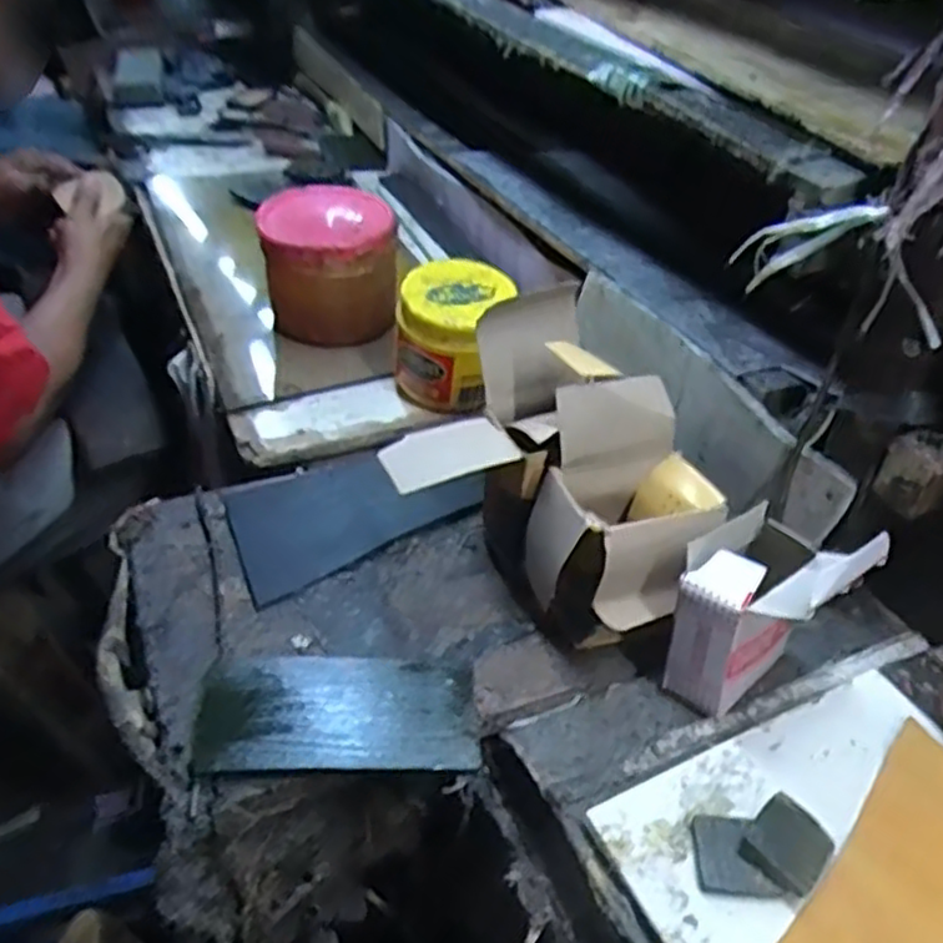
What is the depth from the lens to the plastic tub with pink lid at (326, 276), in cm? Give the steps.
Edges: (328, 184), (328, 348)
True size across the line of sight: about 14.5 cm
Size in the image = 348 - 184 = 164 px
Focal length: about 830 px
Distance = focal length * true size / size in the image = 830 * 14.5 / 164 = 73.4 cm
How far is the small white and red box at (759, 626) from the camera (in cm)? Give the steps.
Edges: (696, 709), (885, 531)
True size across the line of sight: about 13.9 cm
Size in the image = sqrt((885 - 696)^2 + (709 - 531)^2) = 260 px
Distance = focal length * true size / size in the image = 830 * 13.9 / 260 = 44.4 cm
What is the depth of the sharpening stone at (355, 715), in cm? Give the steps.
Edges: (195, 720), (478, 719)
True size across the line of sight: about 15.3 cm
Size in the image = sqrt((478 - 195)^2 + (720 - 719)^2) = 283 px
Distance = focal length * true size / size in the image = 830 * 15.3 / 283 = 44.9 cm
